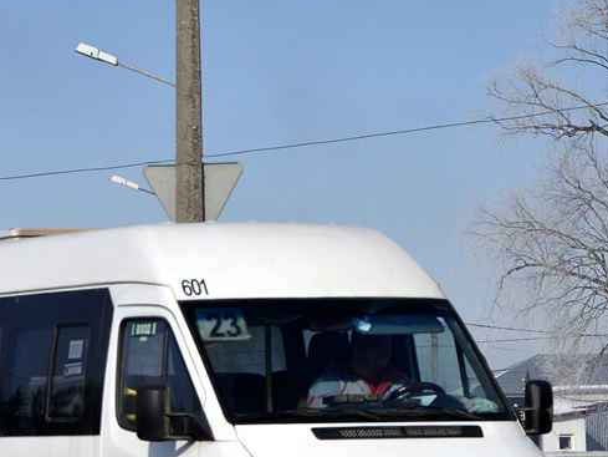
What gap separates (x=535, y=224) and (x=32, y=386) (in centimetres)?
2295

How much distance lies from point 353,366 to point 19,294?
2.59m

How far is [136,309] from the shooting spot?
10.8 meters

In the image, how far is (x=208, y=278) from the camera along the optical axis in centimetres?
1070

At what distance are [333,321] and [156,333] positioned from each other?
41.3 inches

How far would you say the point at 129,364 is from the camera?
35.4 feet

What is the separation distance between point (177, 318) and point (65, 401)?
112cm

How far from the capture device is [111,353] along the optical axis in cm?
1092

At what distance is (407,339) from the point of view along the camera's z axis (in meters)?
10.8

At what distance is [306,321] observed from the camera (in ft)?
34.6

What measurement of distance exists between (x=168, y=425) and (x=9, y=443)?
1881mm

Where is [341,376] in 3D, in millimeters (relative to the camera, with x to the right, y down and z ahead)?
(213, 845, 10378)

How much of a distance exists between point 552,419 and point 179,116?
7.14 m

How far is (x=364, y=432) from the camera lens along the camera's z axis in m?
9.92

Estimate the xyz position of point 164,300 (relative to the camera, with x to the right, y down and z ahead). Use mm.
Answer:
(-819, 424, 10671)

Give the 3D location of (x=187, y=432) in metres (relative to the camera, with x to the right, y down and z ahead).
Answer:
(-0.65, 1.14, 10.12)

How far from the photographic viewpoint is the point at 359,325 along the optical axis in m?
10.7

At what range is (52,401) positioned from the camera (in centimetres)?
1128
